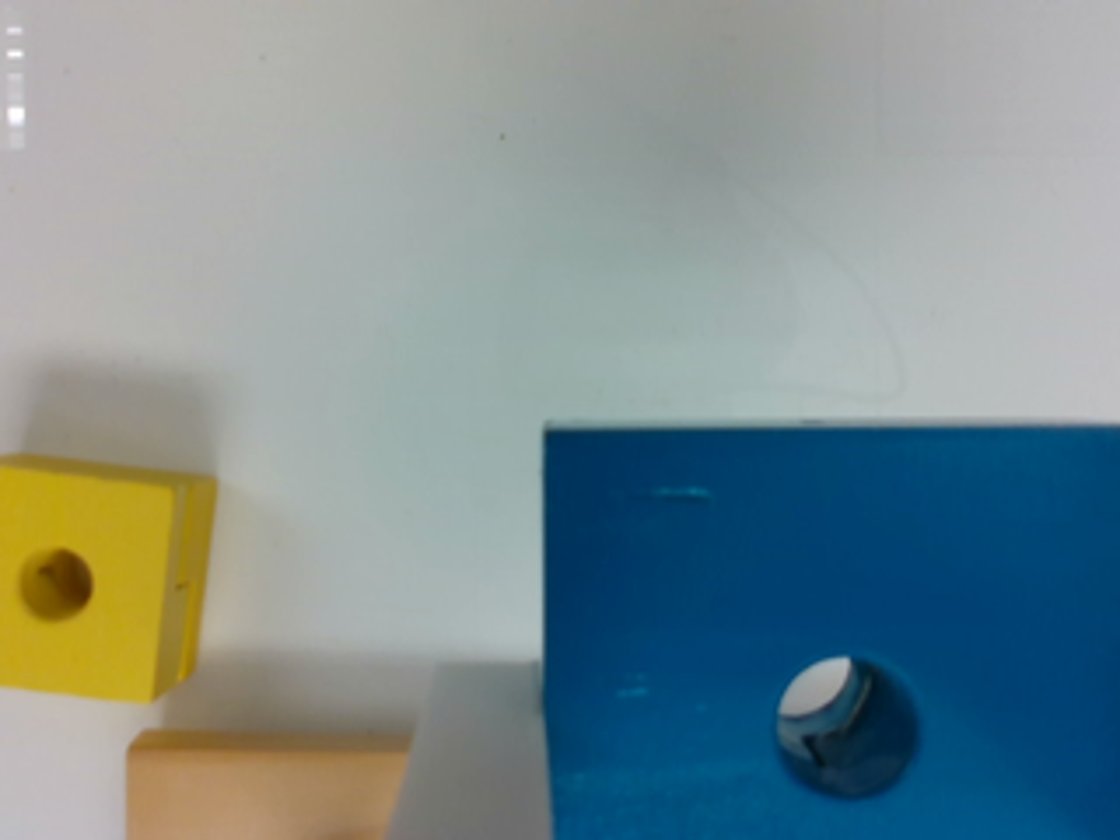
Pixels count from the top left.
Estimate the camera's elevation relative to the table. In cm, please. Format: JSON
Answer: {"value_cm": 27}
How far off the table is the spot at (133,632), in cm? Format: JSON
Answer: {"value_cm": 3}
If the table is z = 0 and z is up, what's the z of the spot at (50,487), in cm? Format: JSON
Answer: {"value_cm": 3}
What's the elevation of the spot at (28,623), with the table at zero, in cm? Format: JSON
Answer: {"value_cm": 3}
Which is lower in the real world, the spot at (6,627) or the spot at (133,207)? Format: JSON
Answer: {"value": "spot at (133,207)"}
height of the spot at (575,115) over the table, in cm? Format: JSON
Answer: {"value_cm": 0}
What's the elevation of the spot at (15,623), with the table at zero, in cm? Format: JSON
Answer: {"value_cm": 3}
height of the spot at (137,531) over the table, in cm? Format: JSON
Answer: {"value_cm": 3}
